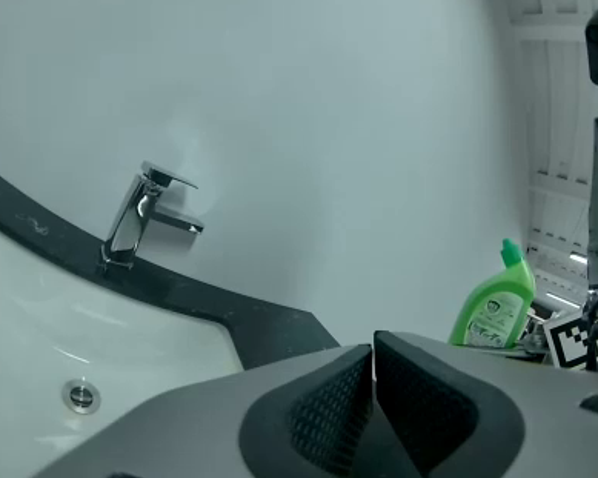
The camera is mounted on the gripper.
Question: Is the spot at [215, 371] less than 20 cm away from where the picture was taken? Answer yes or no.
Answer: No

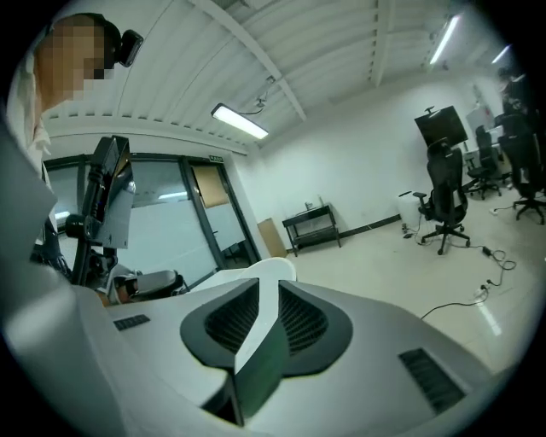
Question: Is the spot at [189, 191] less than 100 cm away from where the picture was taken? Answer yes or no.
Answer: No

